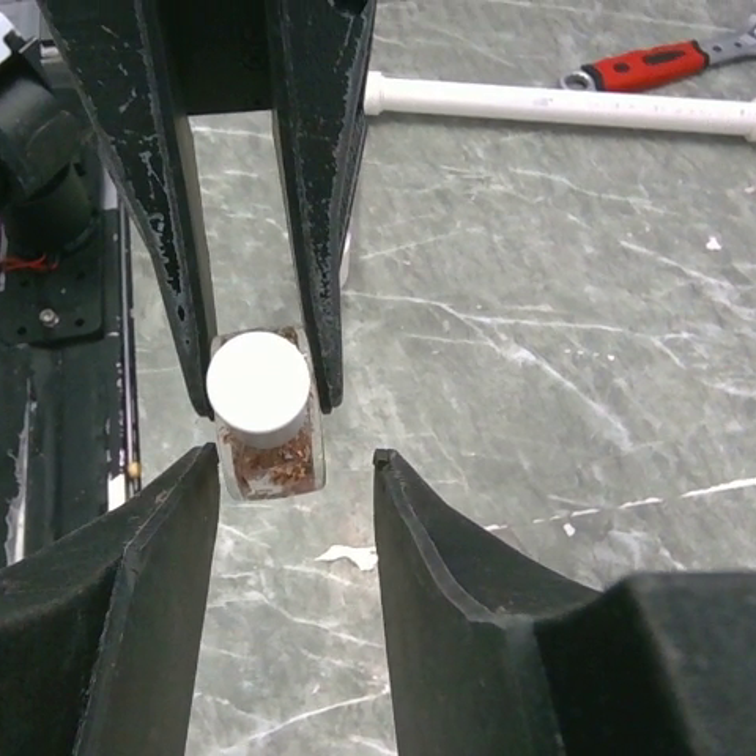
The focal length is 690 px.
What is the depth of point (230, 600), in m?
0.397
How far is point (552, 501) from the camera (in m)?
0.421
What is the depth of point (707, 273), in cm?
49.8
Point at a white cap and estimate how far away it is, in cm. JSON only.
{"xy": [257, 369], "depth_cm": 10.4}
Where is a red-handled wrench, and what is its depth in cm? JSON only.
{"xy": [641, 70], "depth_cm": 57.7}
